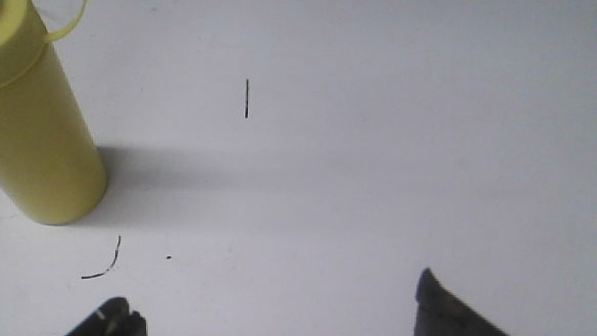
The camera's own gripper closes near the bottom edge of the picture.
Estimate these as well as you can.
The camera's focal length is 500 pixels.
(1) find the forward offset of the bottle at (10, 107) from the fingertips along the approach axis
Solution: About 5.1 in along the axis.
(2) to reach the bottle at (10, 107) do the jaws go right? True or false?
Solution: False
